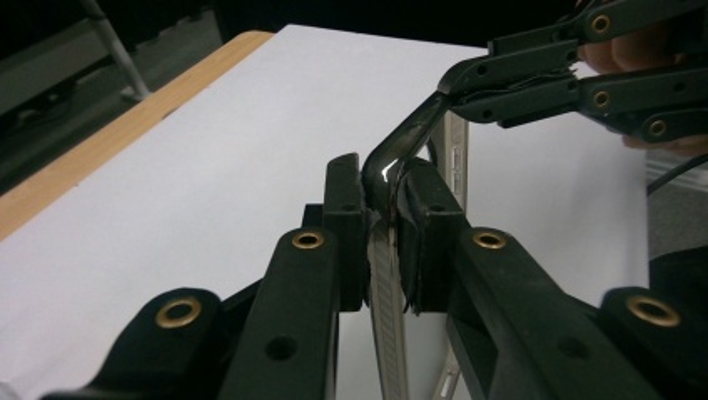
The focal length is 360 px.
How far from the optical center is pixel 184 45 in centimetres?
207.8

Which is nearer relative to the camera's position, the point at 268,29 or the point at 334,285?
the point at 334,285

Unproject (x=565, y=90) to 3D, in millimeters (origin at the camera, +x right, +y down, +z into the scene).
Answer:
(69, -36, 117)

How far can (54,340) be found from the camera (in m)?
0.259

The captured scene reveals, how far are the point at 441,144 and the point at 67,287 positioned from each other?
12.42 inches

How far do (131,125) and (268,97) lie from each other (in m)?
0.187

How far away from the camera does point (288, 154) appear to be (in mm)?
376

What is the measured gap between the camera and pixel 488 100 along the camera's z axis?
0.118 metres

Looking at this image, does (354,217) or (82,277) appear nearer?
(354,217)

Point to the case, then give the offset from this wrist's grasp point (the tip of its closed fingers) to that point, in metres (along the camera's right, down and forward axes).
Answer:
(384, 275), offset (-0.001, 0.019, -0.009)

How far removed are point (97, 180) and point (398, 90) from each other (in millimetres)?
343

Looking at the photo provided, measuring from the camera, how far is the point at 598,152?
0.345 m

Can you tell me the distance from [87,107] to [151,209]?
1.834 meters

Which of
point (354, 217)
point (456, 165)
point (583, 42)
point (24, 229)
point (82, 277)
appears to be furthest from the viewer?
point (24, 229)

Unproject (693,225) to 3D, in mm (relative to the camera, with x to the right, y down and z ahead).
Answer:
(1007, 75, 1065)

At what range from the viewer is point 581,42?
0.116 m

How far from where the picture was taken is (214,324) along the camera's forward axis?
0.061 m

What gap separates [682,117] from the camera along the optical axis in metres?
0.117
